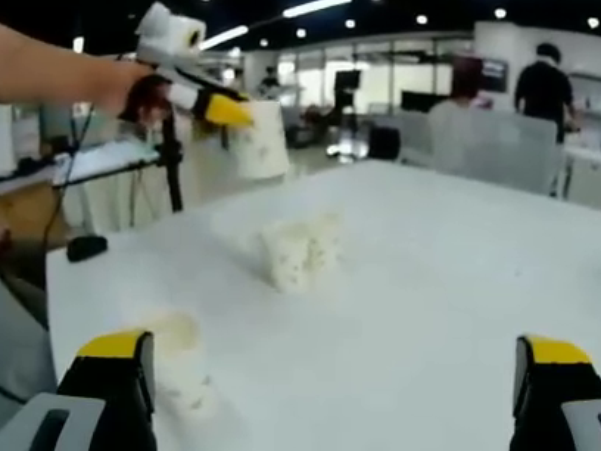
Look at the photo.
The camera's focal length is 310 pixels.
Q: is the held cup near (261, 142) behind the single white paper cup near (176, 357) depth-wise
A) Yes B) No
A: A)
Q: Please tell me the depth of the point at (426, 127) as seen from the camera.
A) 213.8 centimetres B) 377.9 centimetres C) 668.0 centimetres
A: A)
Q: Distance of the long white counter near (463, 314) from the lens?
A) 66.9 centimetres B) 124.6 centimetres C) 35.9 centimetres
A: C)
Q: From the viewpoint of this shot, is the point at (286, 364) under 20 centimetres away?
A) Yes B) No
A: B)
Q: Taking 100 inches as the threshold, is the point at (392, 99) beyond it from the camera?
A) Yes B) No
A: A)
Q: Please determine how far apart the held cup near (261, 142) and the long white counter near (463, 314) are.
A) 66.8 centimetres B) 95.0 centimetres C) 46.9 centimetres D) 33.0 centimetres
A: D)
